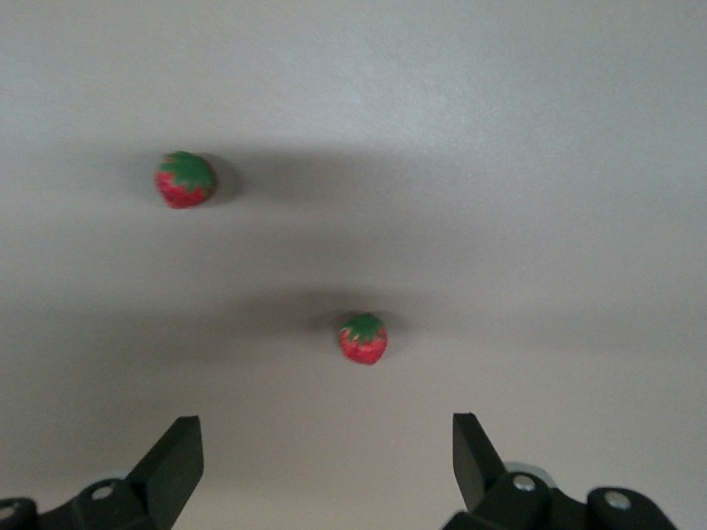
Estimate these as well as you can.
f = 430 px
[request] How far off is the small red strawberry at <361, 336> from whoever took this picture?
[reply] 28.5 cm
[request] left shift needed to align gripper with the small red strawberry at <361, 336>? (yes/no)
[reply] No
